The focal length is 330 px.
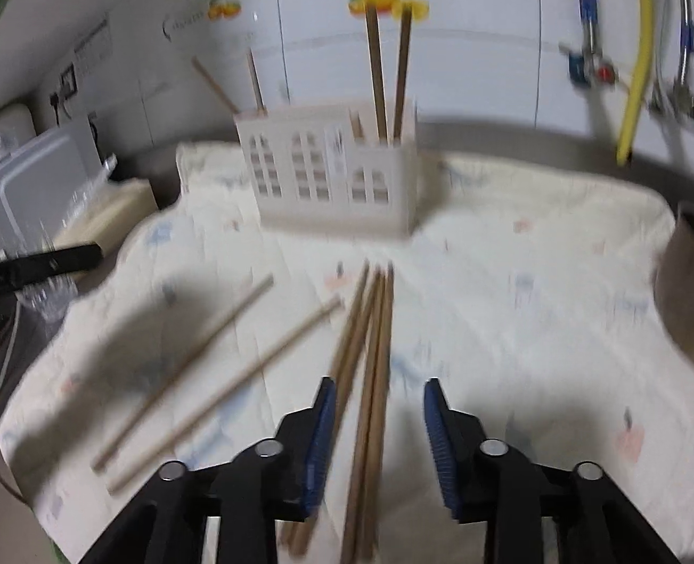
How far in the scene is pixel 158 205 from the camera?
0.585 metres

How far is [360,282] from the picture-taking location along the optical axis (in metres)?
0.286

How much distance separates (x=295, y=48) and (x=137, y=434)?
0.468 m

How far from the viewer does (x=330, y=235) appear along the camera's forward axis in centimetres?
36.1

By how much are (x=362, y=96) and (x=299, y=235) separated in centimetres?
20.4

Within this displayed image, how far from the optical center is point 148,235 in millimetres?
418

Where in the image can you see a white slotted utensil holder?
(324, 177)

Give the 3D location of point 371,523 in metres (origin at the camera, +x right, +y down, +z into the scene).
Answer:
(0.010, 0.122, 0.134)

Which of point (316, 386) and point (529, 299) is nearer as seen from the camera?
point (316, 386)

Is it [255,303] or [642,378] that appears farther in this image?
[255,303]

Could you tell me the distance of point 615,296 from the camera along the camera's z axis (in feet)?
0.769

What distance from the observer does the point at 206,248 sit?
0.382 metres

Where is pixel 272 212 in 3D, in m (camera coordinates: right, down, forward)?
(-0.090, -0.083, 0.380)

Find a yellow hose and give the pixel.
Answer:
(644, 49)

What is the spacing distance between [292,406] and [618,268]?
0.350 m

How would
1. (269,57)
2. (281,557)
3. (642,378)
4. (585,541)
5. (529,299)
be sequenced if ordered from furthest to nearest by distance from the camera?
(269,57)
(529,299)
(642,378)
(281,557)
(585,541)

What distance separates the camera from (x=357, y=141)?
28.0cm

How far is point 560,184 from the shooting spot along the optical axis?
32.3 centimetres

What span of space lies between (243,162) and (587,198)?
46.2 cm
